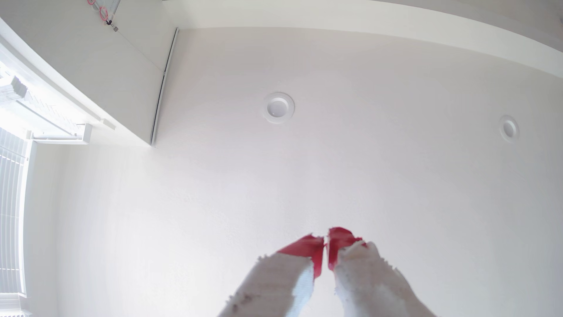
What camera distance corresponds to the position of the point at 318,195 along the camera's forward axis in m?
0.557

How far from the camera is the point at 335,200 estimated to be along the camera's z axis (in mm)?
555
